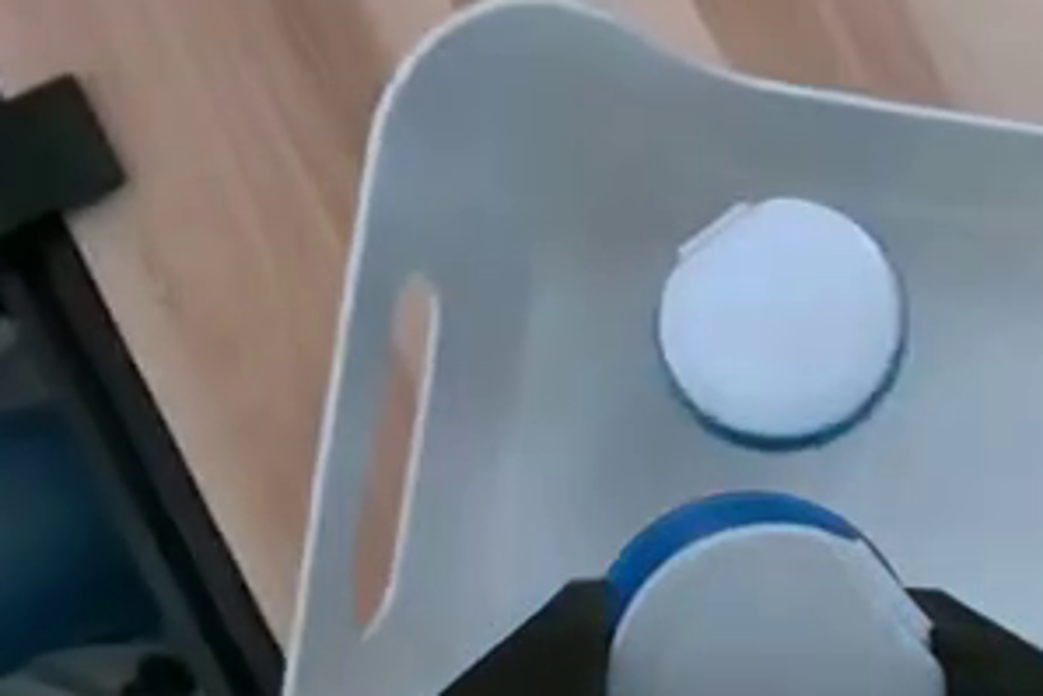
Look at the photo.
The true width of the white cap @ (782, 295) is 2.7 cm.
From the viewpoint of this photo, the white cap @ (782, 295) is 12.7 cm away.
